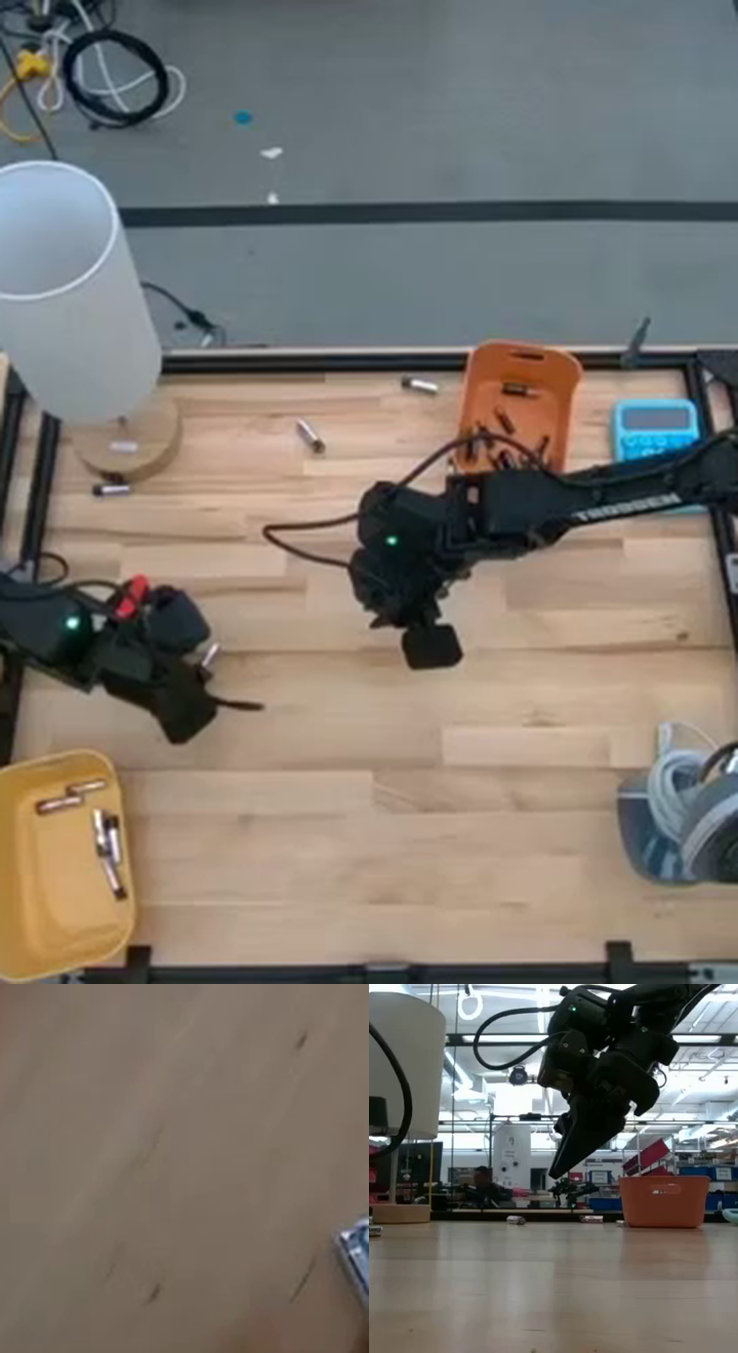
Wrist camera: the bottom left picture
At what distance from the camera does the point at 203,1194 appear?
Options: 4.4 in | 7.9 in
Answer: 4.4 in
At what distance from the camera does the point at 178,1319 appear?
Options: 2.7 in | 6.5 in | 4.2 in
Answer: 4.2 in
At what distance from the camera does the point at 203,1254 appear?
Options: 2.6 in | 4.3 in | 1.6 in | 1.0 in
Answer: 4.3 in
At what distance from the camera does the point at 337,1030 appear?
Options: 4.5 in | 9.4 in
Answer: 4.5 in
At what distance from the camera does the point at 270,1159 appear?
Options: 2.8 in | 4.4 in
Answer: 4.4 in
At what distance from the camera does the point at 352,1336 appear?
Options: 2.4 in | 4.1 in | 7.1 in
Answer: 4.1 in
